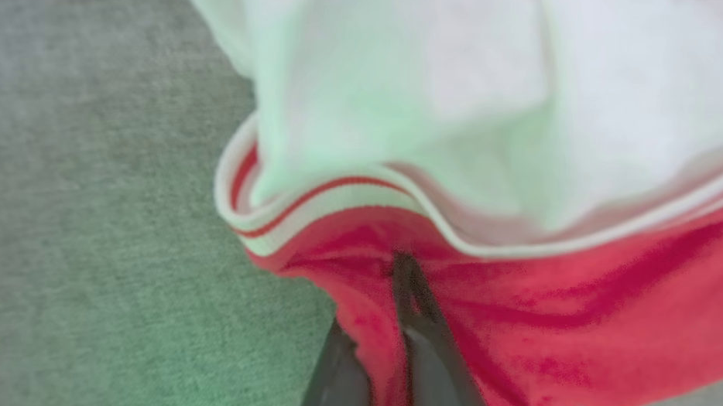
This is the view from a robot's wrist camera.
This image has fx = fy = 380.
| point (59,269) depth value (centimeters) | 9.5 |
| point (81,174) depth value (centimeters) | 9.2 |
| point (71,185) depth value (centimeters) | 9.2 |
